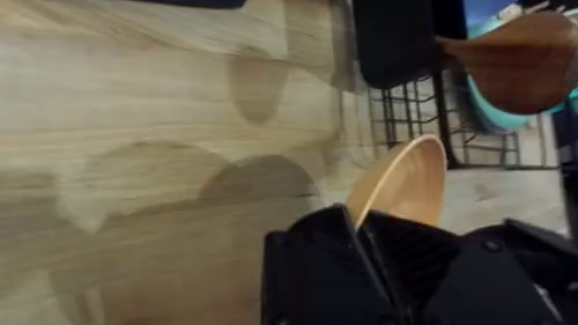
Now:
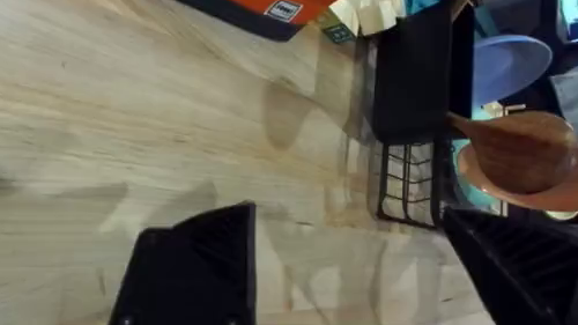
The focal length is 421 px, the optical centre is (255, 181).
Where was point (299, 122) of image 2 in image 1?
[277, 89]
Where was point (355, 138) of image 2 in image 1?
[347, 89]
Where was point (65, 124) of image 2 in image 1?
[5, 158]
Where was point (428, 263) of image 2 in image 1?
[465, 202]
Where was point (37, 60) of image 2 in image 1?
out of view
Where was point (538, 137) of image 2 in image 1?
[536, 43]
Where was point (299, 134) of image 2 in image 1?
[280, 102]
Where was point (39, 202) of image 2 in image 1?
out of view
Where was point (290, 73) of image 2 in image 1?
[255, 39]
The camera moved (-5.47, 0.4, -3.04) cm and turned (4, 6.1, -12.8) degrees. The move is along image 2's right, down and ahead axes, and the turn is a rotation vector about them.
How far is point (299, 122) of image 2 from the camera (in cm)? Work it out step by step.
Same point in image 1: (277, 89)
Lens distortion: small
Corrected for the turn = (277, 89) rotated by (-4, -6.1, 12.8) degrees = (249, 121)
Disparity in x = 249 - 299 = -50 px
Pixels from centre = 249 - 255 = -6 px
Depth = (focal length · move right - pixels from centre · move ahead) / disparity = (421 · (-5.47) - (-6) · (-3.04)) / (-50) = (-2302.87 - 18.24) / (-50) = -2321.11 / (-50) = 46.4 cm
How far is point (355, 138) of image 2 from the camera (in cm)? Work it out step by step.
Same point in image 1: (347, 89)
Lens distortion: small
Corrected for the turn = (347, 89) rotated by (-4, -6.1, 12.8) degrees = (315, 138)
Disparity in x = 315 - 355 = -40 px
Pixels from centre = 315 - 255 = 60 px
Depth = (focal length · move right - pixels from centre · move ahead) / disparity = (421 · (-5.47) - 60 · (-3.04)) / (-40) = (-2302.87 - (-182.4)) / (-40) = -2120.47 / (-40) = 53.0 cm
